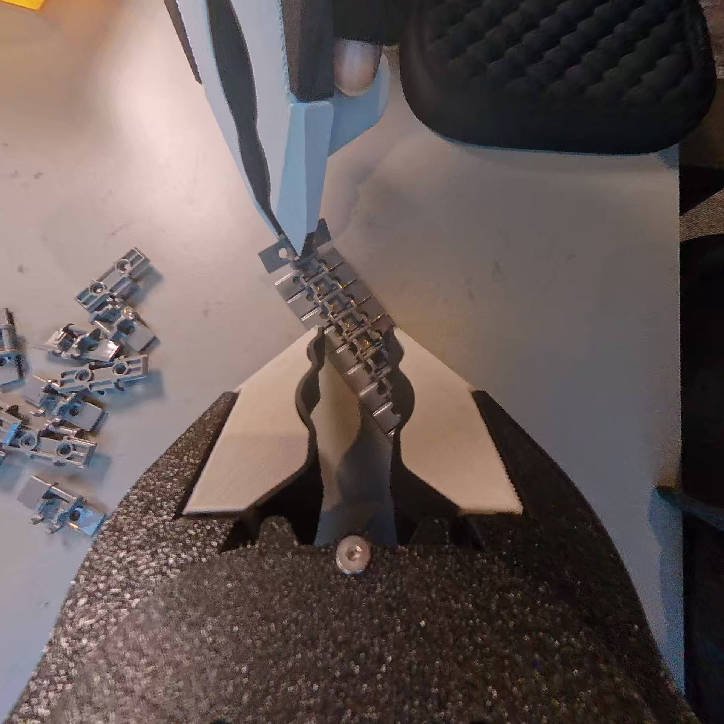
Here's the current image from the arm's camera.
* **sensor-to-spot at pixel (245,487) distance (cm):** 6.7
* **the single link at pixel (279,254) z-depth (cm):** 15.6
* **line length the spot at pixel (245,487) to the single link at pixel (279,254) (cm):** 12.3
* **lens-to-spot at pixel (420,266) distance (cm):** 16.7
* **camera depth of the spot at pixel (232,223) (cm):** 16.6
* **the spot at pixel (667,480) camera range (cm):** 15.2
* **the spot at pixel (63,448) camera range (cm):** 13.7
* **d(the spot at pixel (232,223), the spot at pixel (181,440)) (cm):** 13.2
